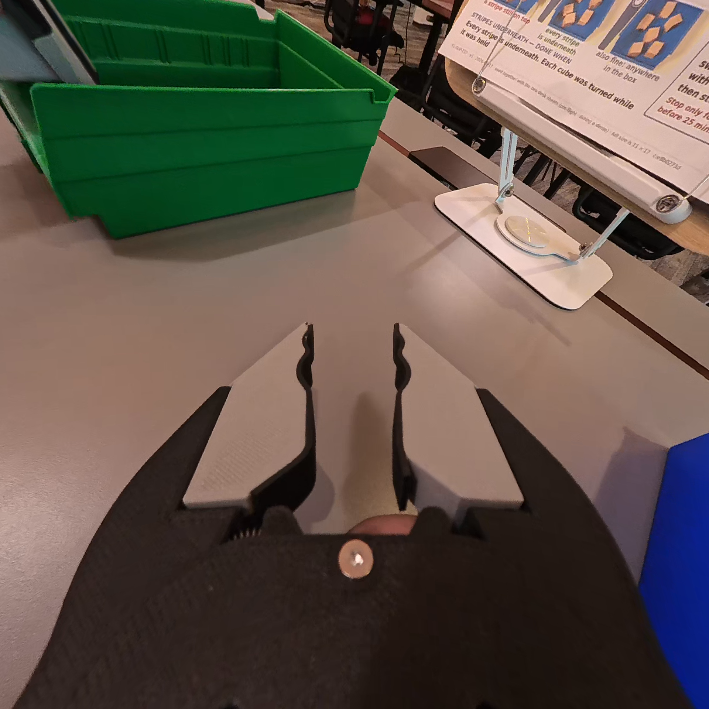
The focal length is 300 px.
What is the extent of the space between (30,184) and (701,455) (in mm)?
572

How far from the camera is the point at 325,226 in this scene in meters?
0.315

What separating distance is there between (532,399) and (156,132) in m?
0.341

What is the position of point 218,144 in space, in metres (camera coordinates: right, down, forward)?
(-0.104, -0.161, 0.228)

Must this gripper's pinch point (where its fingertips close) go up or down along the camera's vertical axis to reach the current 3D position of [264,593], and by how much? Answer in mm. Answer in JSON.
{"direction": "down", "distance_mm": 51}

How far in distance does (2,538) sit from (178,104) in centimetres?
25.5

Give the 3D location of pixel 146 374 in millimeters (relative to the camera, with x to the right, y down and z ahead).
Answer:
(-130, 13, 187)

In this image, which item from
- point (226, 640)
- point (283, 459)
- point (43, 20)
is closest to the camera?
point (226, 640)

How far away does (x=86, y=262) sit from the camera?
0.726ft

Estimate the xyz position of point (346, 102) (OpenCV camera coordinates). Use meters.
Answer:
(-0.007, -0.225, 0.266)

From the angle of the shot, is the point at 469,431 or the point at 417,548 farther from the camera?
the point at 469,431

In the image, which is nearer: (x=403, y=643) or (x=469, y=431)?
(x=403, y=643)

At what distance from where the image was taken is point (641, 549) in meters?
0.200

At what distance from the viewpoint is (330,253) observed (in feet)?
0.960

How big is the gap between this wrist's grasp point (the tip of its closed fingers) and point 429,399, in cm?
7.3

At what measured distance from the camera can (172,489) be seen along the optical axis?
0.210 feet

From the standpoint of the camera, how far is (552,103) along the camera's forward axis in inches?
9.89

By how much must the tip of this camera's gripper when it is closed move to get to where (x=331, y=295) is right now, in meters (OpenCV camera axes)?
(-0.020, -0.037, 0.110)

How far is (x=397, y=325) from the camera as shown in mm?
138

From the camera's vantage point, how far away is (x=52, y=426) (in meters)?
0.160

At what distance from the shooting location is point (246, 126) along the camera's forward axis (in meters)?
0.230

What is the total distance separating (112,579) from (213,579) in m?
0.019

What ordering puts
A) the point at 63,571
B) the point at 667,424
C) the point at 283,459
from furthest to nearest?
the point at 667,424
the point at 63,571
the point at 283,459

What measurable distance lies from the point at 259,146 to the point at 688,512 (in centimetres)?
40.9

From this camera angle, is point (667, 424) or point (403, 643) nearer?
point (403, 643)

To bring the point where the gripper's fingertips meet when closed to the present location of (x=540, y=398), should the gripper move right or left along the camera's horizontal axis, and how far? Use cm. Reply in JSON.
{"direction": "right", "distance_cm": 15.8}

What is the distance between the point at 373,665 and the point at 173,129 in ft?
0.926
